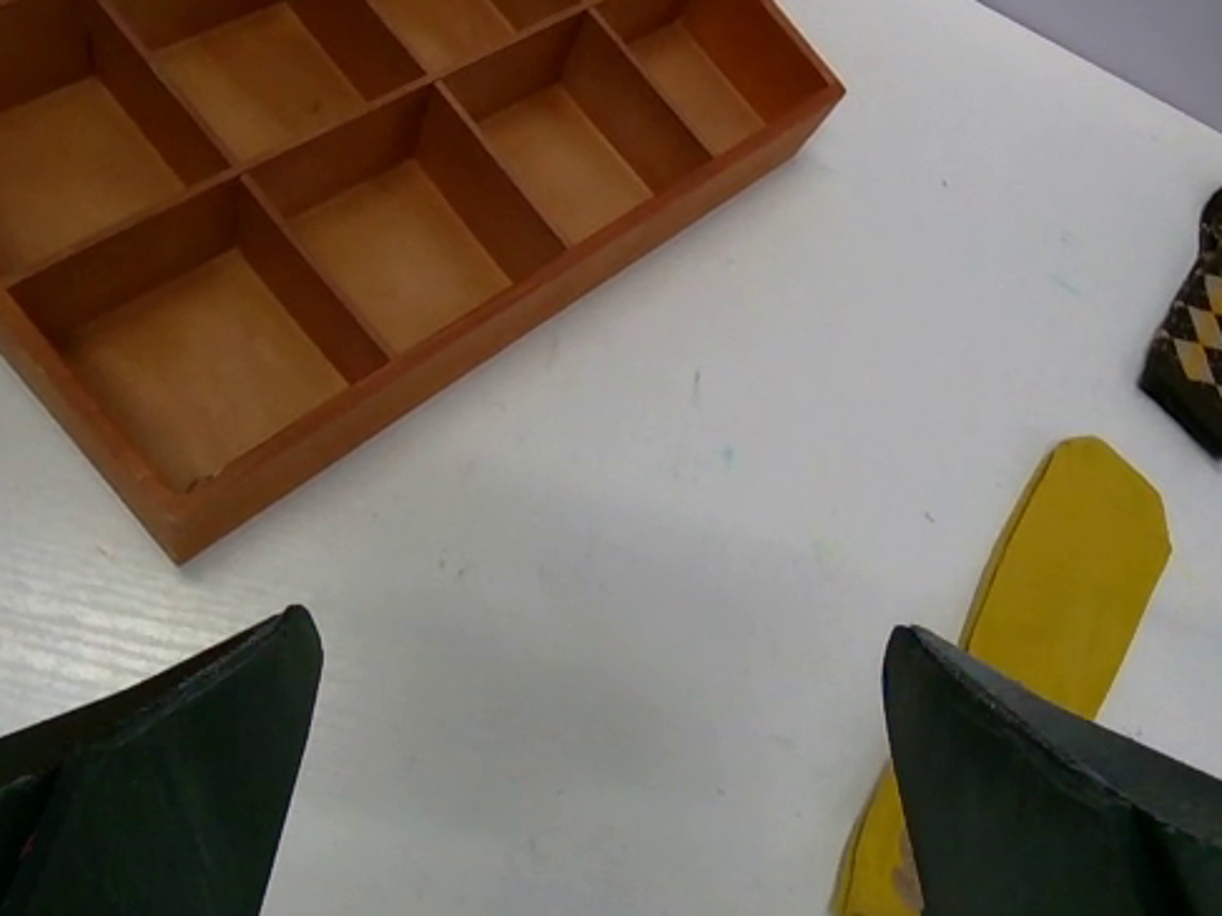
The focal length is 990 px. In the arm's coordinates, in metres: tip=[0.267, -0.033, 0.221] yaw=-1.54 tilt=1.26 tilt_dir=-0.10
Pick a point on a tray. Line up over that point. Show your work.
Tray: at (249, 174)
Spot straight below the gripper: (381, 771)
Error right in the image ≈ -0.072 m
Error up in the image ≈ 0.190 m
Image right, in the arm's axes = (cos(yaw), sin(yaw)) = (cos(-1.54), sin(-1.54)) = (0.031, -1.000)
Image up, in the arm's axes = (-sin(yaw), cos(yaw)) = (1.000, 0.031)
Move = error right * image right + error up * image up = -0.072 * (0.031, -1.000) + 0.190 * (1.000, 0.031) = (0.188, 0.078) m
Target = tip + move = (0.267, -0.033) + (0.188, 0.078) = (0.455, 0.045) m
Distance to move = sqrt(0.188^2 + 0.078^2) = 0.204 m
Lined up already (within 0.02 m)? 0.204 >= 0.02, so no
